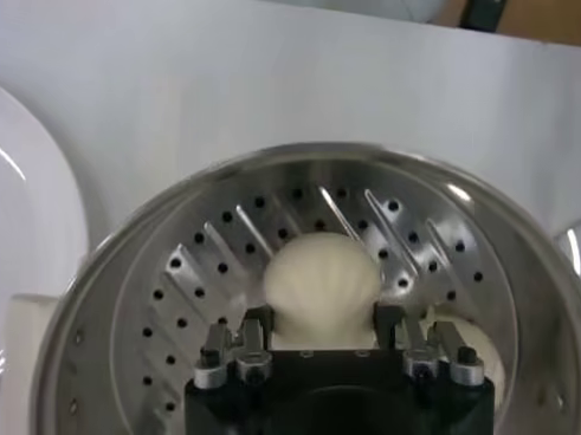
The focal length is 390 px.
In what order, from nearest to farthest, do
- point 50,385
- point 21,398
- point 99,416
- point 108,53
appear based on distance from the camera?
point 50,385 → point 21,398 → point 99,416 → point 108,53

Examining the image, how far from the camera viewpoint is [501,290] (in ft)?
0.84

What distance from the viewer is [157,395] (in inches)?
10.69

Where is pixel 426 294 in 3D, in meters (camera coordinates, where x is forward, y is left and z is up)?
(0.262, -0.093, -0.053)

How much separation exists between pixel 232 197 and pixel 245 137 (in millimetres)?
156

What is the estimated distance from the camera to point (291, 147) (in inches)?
6.87

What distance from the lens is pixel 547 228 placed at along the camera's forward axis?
15.95 inches

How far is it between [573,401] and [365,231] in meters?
0.15

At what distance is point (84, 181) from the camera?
392 millimetres

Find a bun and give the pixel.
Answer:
[322, 284]

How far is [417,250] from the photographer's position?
25.7 cm

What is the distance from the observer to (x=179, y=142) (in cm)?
38.8

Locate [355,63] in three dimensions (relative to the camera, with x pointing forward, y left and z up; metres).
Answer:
(0.380, -0.064, 0.151)

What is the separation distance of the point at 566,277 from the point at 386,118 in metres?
0.25

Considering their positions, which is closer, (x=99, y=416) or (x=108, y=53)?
(x=99, y=416)

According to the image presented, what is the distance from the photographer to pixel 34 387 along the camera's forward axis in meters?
0.19

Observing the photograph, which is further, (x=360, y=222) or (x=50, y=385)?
(x=360, y=222)

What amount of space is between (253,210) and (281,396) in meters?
0.13
